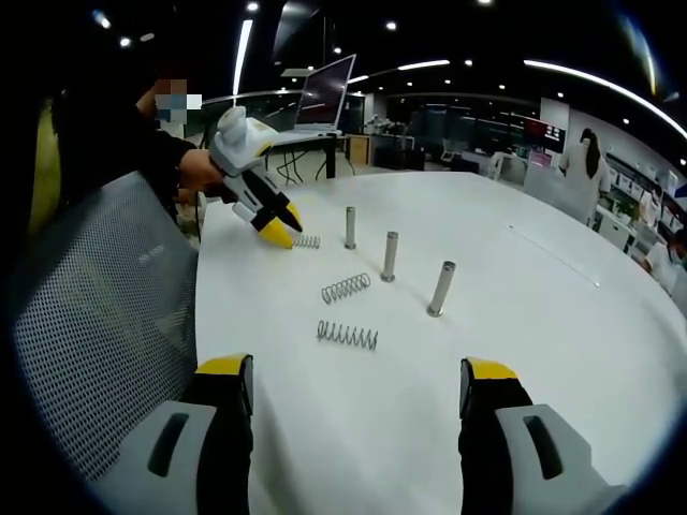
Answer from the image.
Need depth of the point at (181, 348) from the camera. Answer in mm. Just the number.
175
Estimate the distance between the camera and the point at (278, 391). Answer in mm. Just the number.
144
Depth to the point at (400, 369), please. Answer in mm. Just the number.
163
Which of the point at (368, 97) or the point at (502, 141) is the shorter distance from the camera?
point at (502, 141)
